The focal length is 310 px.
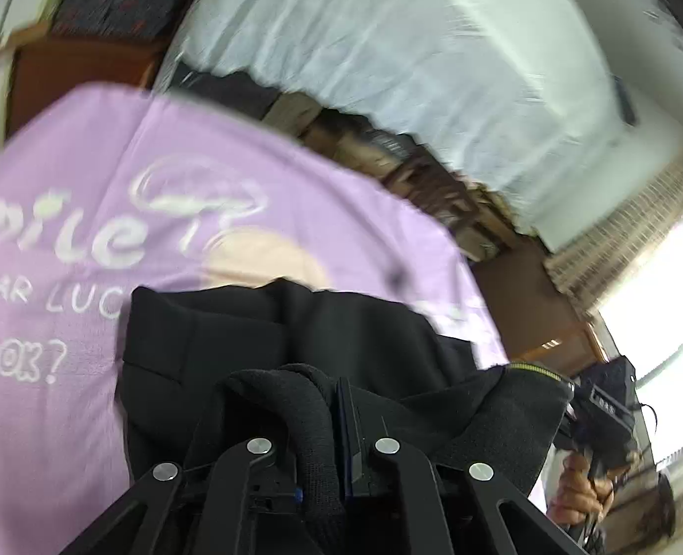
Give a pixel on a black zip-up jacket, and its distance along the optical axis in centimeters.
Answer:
(301, 339), 22.9 centimeters

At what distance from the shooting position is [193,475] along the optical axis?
62 millimetres

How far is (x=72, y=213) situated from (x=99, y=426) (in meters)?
0.190

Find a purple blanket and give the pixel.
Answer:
(24, 249)

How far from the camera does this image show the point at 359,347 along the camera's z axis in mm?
259

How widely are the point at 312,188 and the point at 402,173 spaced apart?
0.737 metres

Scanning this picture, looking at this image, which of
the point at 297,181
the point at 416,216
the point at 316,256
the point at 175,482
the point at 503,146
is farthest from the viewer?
the point at 503,146

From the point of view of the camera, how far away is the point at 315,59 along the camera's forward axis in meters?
0.789

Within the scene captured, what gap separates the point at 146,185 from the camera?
0.869 ft

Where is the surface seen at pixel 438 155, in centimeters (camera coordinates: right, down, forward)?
(41.0, -51.9, 117.0)

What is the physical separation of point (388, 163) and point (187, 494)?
131.1 centimetres

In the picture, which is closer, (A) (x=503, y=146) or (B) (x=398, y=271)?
(B) (x=398, y=271)

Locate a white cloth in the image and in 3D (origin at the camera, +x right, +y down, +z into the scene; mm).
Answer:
[420,81], at (292, -712, 910)

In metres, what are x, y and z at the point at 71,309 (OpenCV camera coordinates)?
(-0.189, 0.017, 0.151)

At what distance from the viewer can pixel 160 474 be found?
2.16 inches

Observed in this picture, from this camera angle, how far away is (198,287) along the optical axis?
23.5 centimetres

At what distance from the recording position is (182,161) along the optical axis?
32.3cm

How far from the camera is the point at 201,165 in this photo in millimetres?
340

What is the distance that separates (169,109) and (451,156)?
112.0 centimetres

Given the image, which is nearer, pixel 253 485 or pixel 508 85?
pixel 253 485
